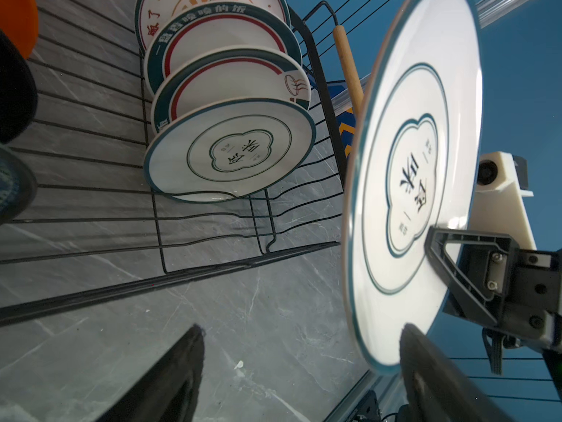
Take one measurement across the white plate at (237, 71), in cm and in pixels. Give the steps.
True size ≈ 14.6 cm
Edges: (155, 95), (304, 72)
Apparent size = √((304 - 155)² + (95 - 72)²) = 151 px
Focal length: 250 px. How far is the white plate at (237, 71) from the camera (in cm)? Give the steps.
Depth = focal length · true size / apparent size = 250 · 14.6 / 151 = 24.2 cm
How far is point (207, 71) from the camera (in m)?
0.23
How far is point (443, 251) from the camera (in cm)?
17.3
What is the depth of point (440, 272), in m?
0.18
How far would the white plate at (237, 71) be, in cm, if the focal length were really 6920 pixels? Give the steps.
Depth = focal length · true size / apparent size = 6920 · 14.6 / 151 = 669.1 cm
